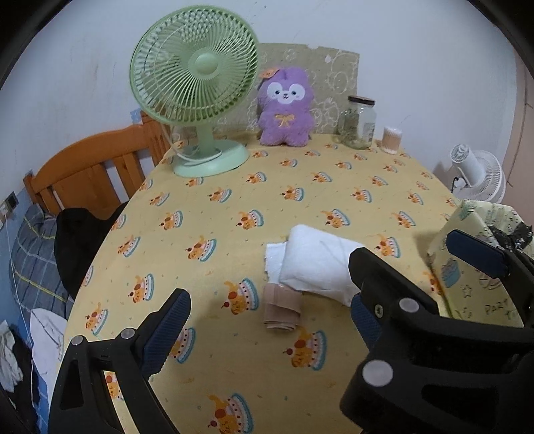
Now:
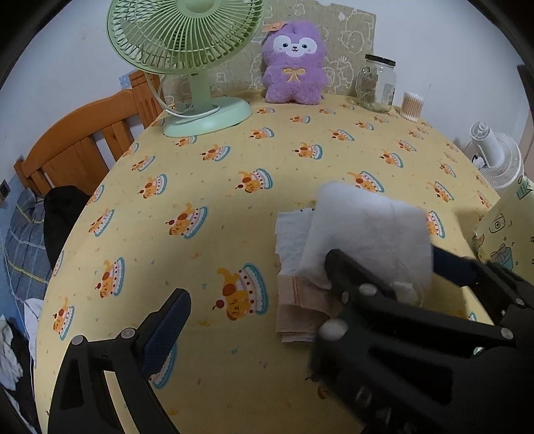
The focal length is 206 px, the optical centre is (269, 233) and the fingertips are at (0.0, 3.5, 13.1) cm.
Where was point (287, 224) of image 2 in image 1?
[273, 252]
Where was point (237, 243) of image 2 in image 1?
[238, 265]
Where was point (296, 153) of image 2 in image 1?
[282, 196]
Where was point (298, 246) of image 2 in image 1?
[280, 266]
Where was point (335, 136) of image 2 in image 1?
[316, 179]
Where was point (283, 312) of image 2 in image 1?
[269, 309]
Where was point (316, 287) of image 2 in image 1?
[291, 291]
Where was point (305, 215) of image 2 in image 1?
[285, 245]
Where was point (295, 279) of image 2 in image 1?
[276, 287]
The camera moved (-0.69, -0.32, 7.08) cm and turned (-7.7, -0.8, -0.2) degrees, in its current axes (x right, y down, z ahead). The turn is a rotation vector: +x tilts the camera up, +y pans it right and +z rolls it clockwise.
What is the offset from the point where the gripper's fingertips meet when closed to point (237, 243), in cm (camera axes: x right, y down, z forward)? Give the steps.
In image 1: (238, 265)
Lens distortion: small
With the camera's turn undone = (238, 265) rotated by (7.7, 0.8, 0.2) degrees = (241, 237)
Shift in y = 237 - 243 = -6 px, too small to triangulate
Estimated depth ≈ 15.4 cm
Right of the camera = (x - centre x) * depth / focal length = (237 - 269) * 15.4 / 206 = -2.4 cm
Down from the camera = (y - centre y) * depth / focal length = (243 - 233) * 15.4 / 206 = 0.7 cm
From the fingertips = (right, down, depth) - fingertips = (-2.4, 0.7, 15.4) - (0.0, 3.5, 13.1) = (-2.4, -2.8, 2.3) cm
Is that point where the fingertips would close? no
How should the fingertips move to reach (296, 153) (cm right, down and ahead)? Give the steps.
In image 1: (282, 196)
Lens distortion: too large to triangulate
Estimated depth ≈ 23.1 cm
Right of the camera ≈ 3.2 cm
Down from the camera ≈ -9.5 cm
From the fingertips = (right, down, depth) - fingertips = (3.2, -9.5, 23.1) - (0.0, 3.5, 13.1) = (3.2, -13.0, 10.0) cm
Is that point where the fingertips would close? no
